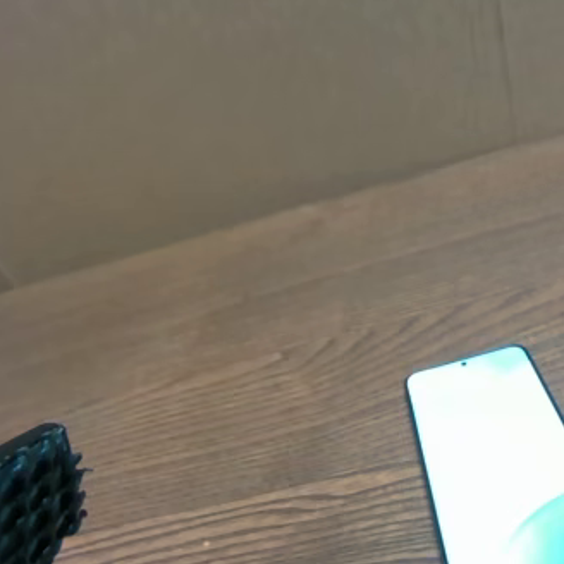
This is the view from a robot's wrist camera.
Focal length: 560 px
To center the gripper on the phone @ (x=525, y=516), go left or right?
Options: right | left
right
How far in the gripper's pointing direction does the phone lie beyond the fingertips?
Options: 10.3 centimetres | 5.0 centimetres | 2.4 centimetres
10.3 centimetres
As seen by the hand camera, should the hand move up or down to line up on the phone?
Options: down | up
down
